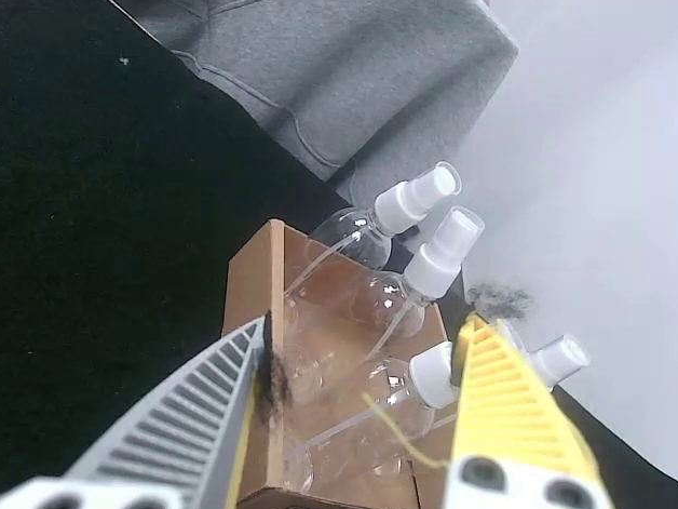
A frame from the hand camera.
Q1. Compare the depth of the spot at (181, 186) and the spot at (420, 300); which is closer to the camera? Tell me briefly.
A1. Looks like the spot at (420, 300).

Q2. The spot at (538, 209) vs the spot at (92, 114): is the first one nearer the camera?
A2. No

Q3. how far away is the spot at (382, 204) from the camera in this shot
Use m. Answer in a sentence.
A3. It's about 0.268 m away.

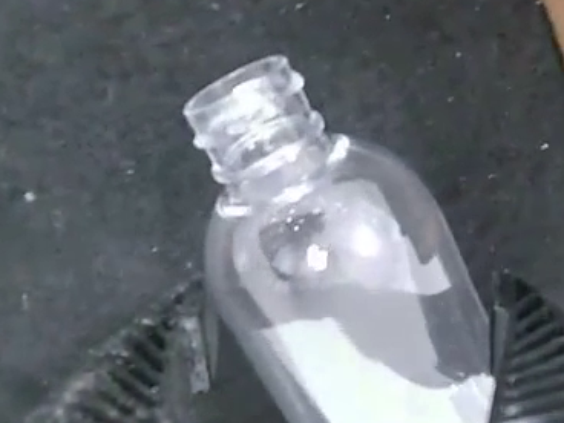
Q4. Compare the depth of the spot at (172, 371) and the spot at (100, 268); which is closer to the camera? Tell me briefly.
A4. Looks like the spot at (172, 371).

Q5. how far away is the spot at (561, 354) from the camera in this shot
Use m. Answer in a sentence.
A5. It's about 0.104 m away.

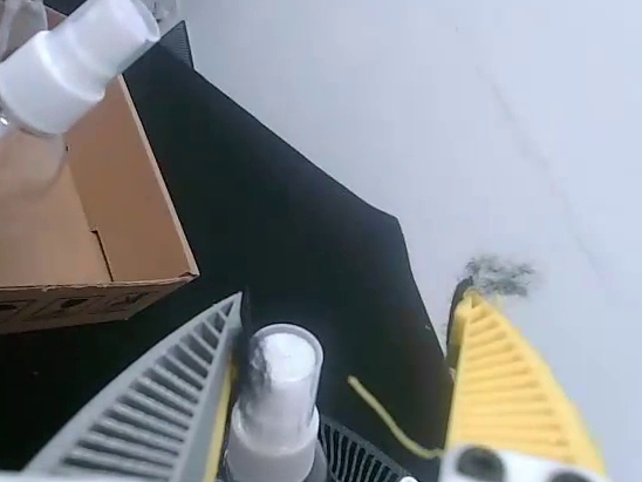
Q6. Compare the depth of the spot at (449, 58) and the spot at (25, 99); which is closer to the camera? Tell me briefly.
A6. Looks like the spot at (25, 99).

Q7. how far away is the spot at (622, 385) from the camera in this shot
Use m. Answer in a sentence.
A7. It's about 0.617 m away.

